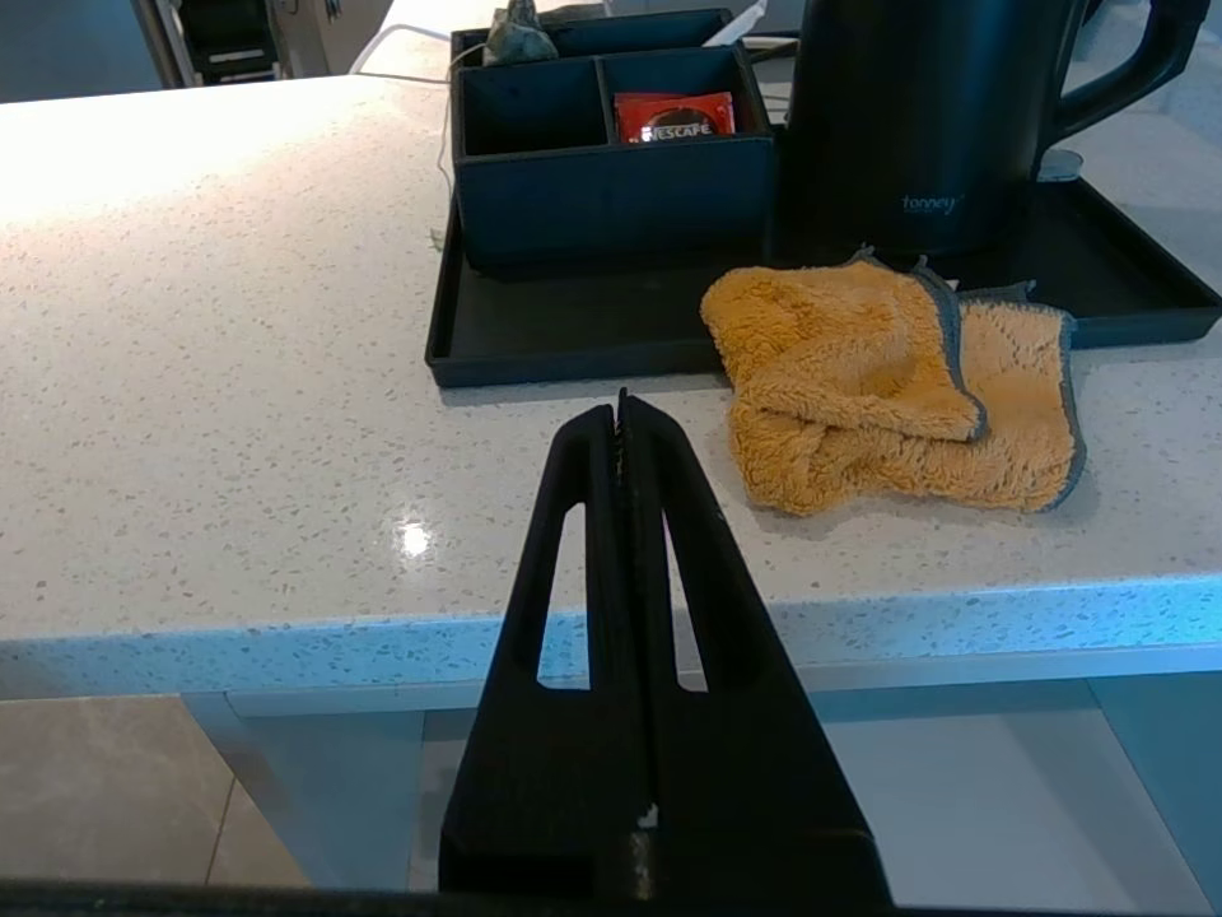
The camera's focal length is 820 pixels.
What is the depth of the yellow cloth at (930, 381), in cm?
32.7
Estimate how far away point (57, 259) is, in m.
0.43
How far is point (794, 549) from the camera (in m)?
0.28
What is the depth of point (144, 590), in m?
0.28
